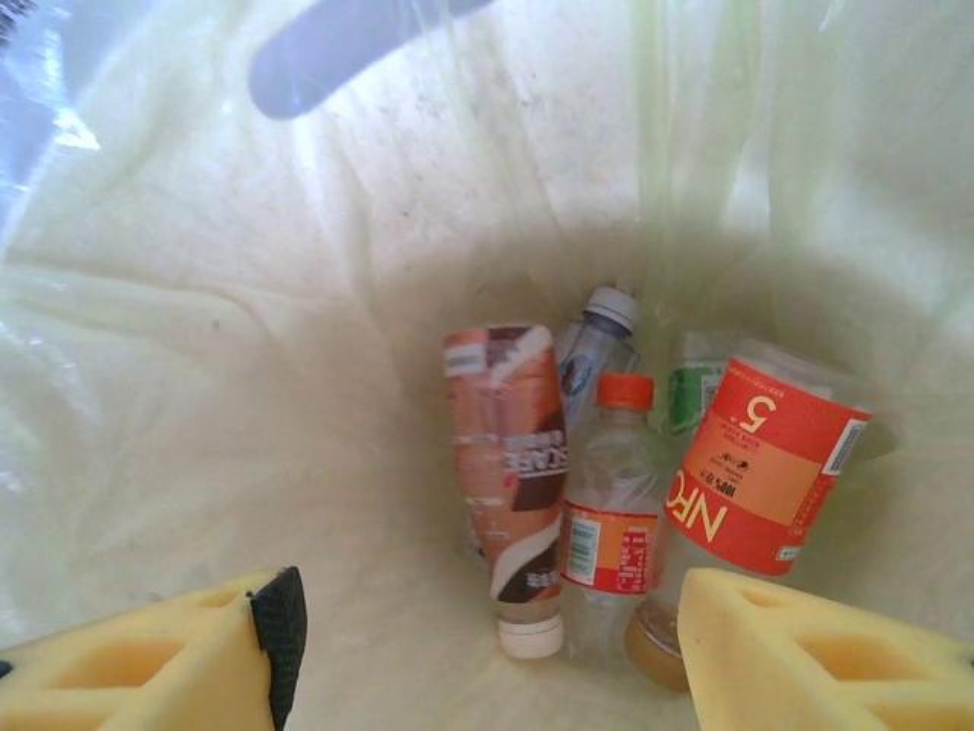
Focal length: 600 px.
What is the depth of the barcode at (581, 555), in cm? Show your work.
Actual span ≈ 3.2 cm
Edge pixels: (579, 582), (586, 519)
Span in pixels = √((586 - 579)² + (582 - 519)²) = 63 px
Depth = focal length × actual span / span in pixels = 600 × 3.2 / 63 = 30.5 cm
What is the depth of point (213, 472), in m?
0.206
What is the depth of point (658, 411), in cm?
33.4
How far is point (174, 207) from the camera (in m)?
0.177
